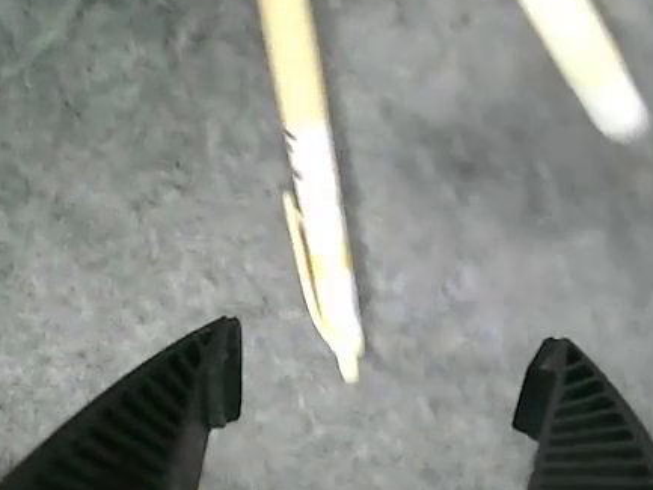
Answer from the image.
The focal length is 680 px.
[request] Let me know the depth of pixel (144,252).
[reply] It's about 19.7cm away.
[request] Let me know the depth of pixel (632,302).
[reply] It's about 20.7cm away.
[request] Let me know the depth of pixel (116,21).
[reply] It's about 16.8cm away.
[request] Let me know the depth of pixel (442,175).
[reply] It's about 18.5cm away.
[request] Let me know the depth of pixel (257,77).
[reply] It's about 17.5cm away.
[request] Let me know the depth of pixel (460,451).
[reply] It's about 23.8cm away.
